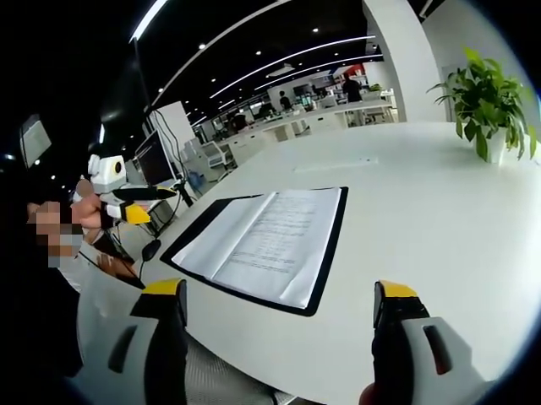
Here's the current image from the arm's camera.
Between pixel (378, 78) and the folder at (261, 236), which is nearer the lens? The folder at (261, 236), by the look of it.
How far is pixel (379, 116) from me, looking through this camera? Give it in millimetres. I'd estimate 3246 millimetres.
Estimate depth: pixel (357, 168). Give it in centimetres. Approximately 48.1 centimetres.
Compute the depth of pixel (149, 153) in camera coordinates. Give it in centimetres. It's 63.5 centimetres away.
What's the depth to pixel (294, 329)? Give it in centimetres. Around 18.3 centimetres.
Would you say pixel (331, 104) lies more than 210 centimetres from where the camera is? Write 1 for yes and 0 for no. 1
